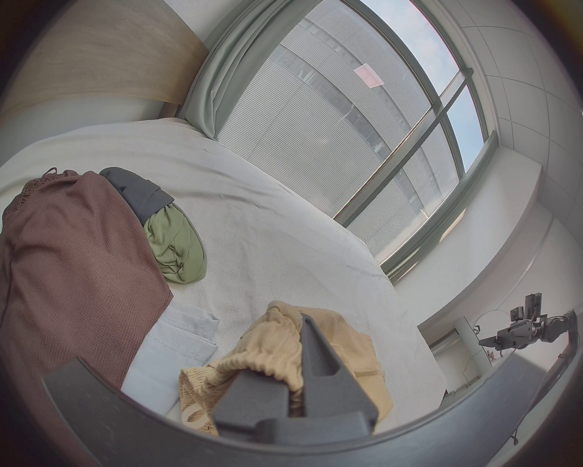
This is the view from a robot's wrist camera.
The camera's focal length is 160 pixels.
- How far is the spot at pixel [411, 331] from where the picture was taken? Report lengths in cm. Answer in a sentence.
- Along the camera's viewing axis, the spot at pixel [411, 331] is 65.0 cm out.
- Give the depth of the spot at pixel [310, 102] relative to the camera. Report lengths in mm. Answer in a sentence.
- In this image, the depth of the spot at pixel [310, 102] is roughly 951 mm.
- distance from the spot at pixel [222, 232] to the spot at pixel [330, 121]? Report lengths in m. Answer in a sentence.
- The distance of the spot at pixel [222, 232] from the spot at pixel [330, 121] is about 1.208 m.
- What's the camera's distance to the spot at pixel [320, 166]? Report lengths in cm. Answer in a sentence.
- The camera is separated from the spot at pixel [320, 166] by 124.9 cm.
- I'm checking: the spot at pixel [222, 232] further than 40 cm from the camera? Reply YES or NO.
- NO
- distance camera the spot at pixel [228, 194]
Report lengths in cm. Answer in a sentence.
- In camera coordinates, the spot at pixel [228, 194] has a depth of 47.9 cm.
